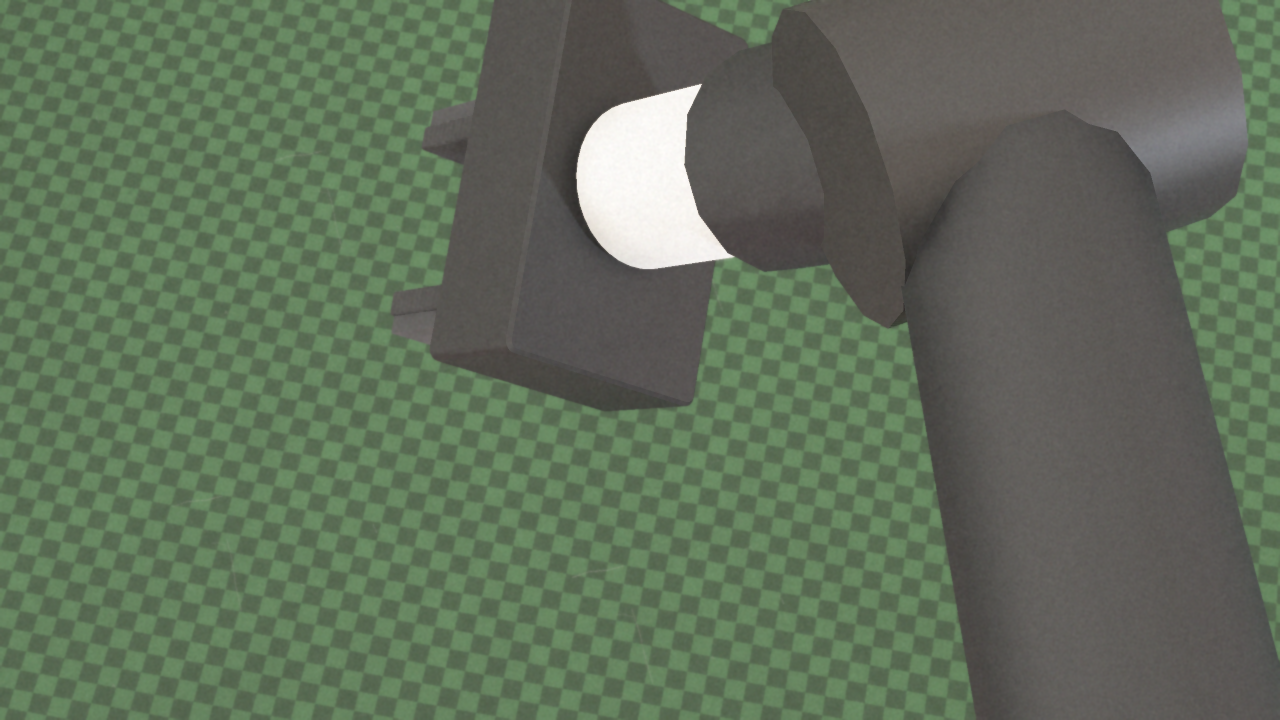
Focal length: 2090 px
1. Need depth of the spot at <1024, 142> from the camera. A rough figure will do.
~15 inches
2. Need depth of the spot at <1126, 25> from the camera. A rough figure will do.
~16 inches
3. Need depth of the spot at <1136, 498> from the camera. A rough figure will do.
~14 inches
